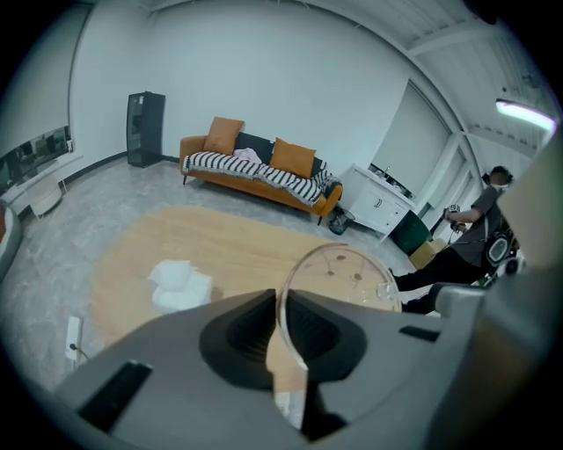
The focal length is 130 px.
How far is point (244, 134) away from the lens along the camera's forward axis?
145.6cm

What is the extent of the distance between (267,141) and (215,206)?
1042 millimetres

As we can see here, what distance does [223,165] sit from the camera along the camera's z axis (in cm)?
114.6

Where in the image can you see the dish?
[344, 276]

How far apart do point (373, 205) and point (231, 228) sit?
5.814 ft

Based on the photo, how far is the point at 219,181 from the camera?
4.038 ft

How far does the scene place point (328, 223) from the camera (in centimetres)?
169.8

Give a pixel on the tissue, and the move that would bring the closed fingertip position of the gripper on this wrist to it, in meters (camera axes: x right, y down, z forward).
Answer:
(180, 284), offset (-0.190, 0.055, 0.091)

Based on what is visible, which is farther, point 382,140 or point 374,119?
point 382,140

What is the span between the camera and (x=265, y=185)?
123.4 centimetres

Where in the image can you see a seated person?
(479, 229)

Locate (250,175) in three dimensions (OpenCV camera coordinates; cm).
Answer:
(-27.3, -47.1, 118.0)

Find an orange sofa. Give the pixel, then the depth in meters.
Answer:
(255, 187), 1.252 meters

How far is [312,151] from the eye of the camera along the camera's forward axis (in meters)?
1.495

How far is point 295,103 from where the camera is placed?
1.250m

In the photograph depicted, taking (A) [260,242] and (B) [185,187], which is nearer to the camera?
(A) [260,242]

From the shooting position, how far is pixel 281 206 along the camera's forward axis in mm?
1639

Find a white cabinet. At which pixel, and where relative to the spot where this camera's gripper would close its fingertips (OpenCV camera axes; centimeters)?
(377, 206), offset (129.3, -30.3, 141.7)

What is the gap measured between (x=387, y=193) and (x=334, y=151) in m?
0.883

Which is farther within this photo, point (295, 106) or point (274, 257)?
point (295, 106)

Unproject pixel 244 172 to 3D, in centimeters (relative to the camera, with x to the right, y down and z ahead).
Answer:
(-32.2, -49.5, 116.9)

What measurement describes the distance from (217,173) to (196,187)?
1.366ft
